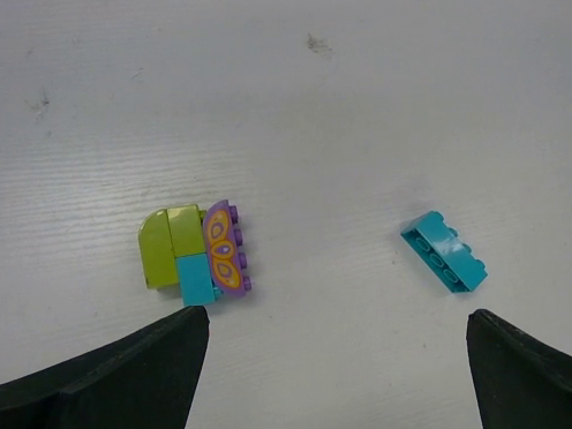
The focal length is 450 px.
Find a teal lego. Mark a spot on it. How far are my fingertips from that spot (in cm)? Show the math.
Where the fingertips would meet: pixel (334, 317), depth ≈ 14.9 cm
Teal lego: pixel (438, 245), depth ≈ 32.2 cm
Forward = object depth - fingertip depth = 32.2 - 14.9 = 17.3 cm
Right of the fingertips ≈ 6.8 cm
Down from the fingertips ≈ -3.2 cm
Total distance = √(forward² + right² + down²) = √(17.3² + 6.8² + (-3.2)²) = 18.9 cm
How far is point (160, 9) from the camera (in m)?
0.319
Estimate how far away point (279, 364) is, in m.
0.317
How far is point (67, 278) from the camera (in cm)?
28.9
